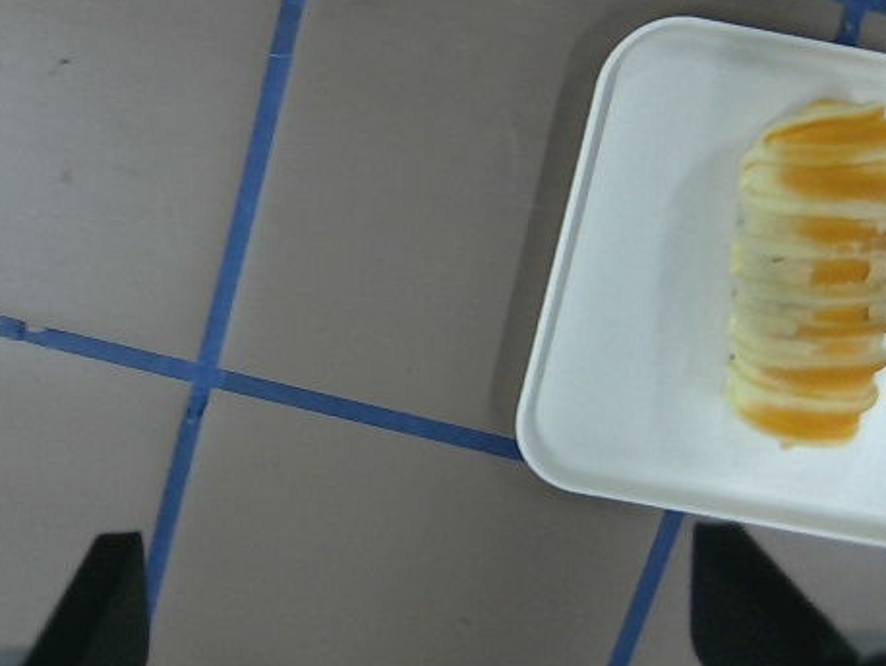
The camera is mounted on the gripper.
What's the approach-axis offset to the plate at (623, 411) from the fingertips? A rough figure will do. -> The plate at (623, 411): 0.26 metres.
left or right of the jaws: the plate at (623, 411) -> The answer is right.
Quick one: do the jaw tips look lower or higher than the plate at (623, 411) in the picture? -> The jaw tips are lower in the picture.
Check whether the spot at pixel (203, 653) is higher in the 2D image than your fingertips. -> No.
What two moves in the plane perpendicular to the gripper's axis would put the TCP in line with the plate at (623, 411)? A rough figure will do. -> It's 0.12 metres right and 0.06 metres down.
